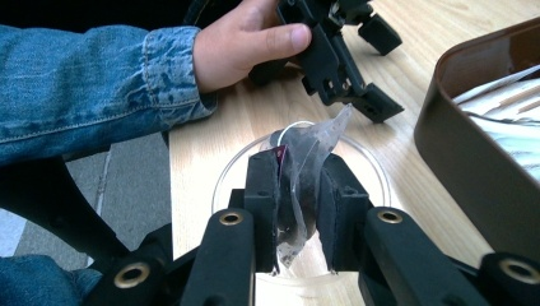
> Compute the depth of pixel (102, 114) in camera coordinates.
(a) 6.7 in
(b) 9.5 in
b
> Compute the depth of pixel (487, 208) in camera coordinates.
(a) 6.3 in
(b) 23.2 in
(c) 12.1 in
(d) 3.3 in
a
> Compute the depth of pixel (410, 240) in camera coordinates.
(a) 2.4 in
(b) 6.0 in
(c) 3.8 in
a
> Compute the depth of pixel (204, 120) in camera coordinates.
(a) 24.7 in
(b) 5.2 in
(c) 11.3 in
c
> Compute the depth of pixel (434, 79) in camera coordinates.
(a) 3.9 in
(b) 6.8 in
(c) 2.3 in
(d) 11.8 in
b
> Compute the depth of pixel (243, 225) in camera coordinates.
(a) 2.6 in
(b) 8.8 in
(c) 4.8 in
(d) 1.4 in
a
